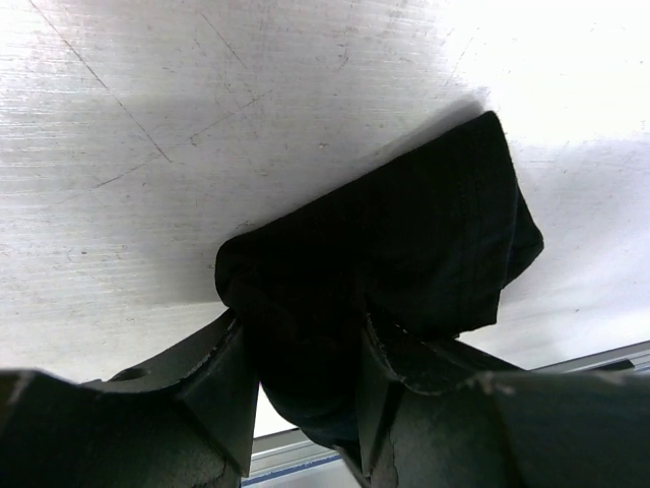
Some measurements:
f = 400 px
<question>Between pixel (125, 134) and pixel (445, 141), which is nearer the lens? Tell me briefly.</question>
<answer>Pixel (125, 134) is closer.</answer>
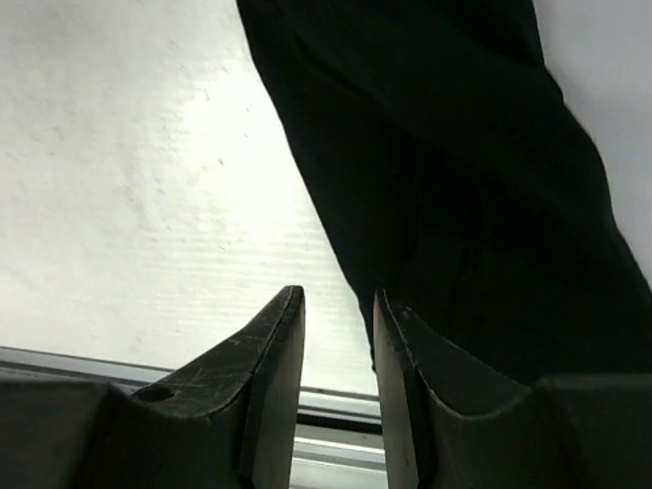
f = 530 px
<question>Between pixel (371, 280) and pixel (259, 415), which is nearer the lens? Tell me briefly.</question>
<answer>Pixel (259, 415) is closer.</answer>
